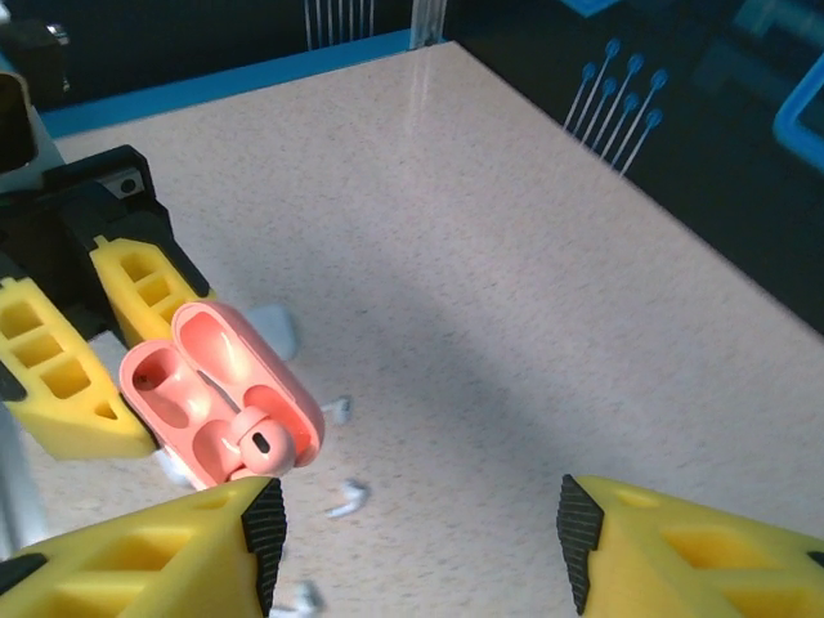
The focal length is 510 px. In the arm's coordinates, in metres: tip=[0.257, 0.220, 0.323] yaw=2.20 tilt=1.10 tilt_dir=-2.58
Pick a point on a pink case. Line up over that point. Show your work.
Pink case: pixel (259, 428)
Going straight down, the gripper lands: below the picture
Offset right in the picture ≈ -0.041 m
Offset up in the picture ≈ 0.031 m
Picture right, in the arm's axes = (cos(yaw), sin(yaw)) = (cos(2.20), sin(2.20)) = (-0.589, 0.808)
Picture up, in the arm's axes = (-sin(yaw), cos(yaw)) = (-0.808, -0.589)
Move = offset right × picture right + offset up × picture up = -0.041 × (-0.589, 0.808) + 0.031 × (-0.808, -0.589) = (-0.001, -0.051) m
New position = tip + move = (0.257, 0.220) + (-0.001, -0.051) = (0.256, 0.169) m
Distance to move = √((-0.001)² + (-0.051)²) = 0.051 m
Lined up to begin with (within 0.02 m)? 0.051 ≥ 0.02, so no
